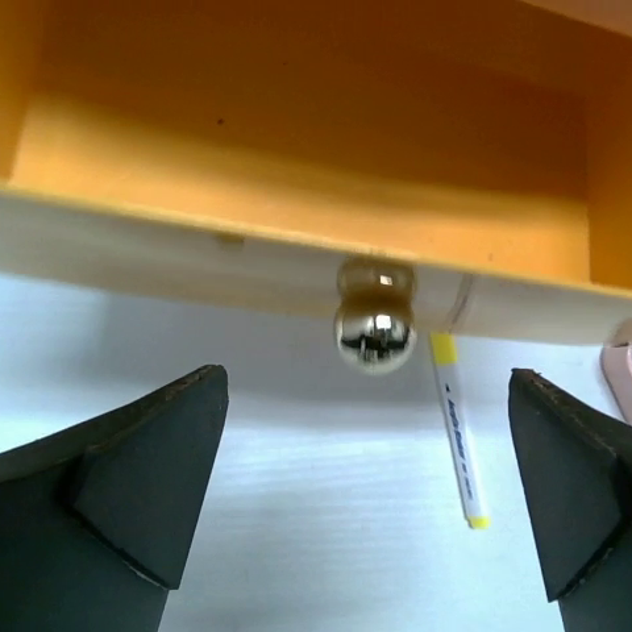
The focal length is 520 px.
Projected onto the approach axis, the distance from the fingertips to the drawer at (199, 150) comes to 0.073 m.
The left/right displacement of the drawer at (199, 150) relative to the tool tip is 0.058 m to the left.
